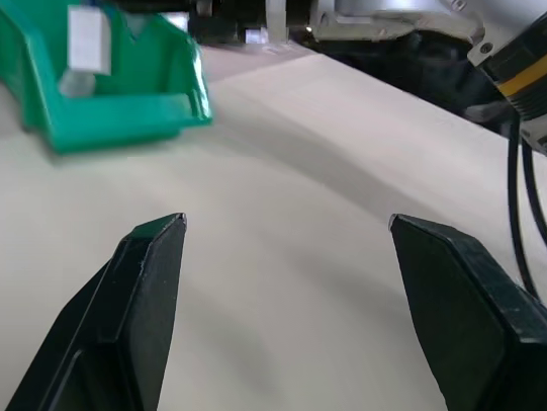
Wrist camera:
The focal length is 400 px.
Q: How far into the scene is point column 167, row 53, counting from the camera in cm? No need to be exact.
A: 31 centimetres
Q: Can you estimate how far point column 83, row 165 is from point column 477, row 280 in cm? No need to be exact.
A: 25 centimetres
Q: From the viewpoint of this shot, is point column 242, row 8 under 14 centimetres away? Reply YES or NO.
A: NO
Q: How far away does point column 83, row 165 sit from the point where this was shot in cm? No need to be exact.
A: 26 centimetres
